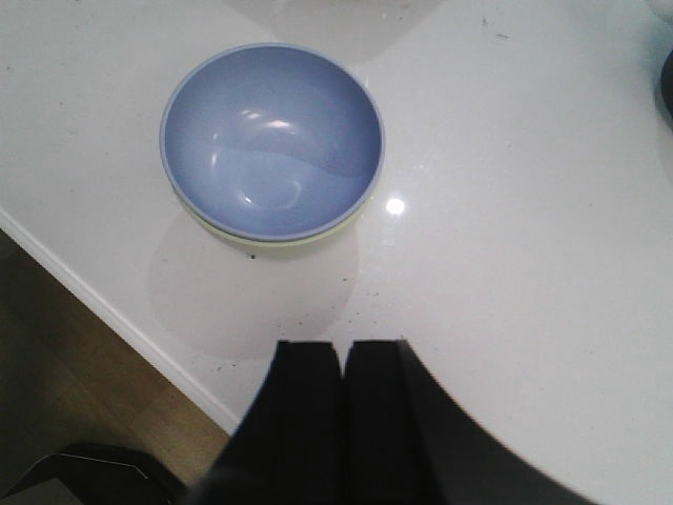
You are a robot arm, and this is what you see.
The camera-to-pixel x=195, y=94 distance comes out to 0.328 metres.
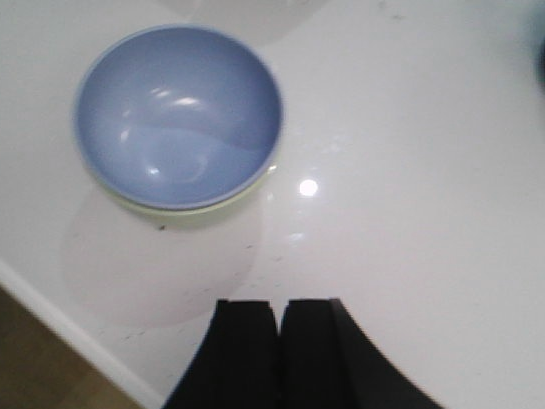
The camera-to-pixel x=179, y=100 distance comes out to 0.376 metres.
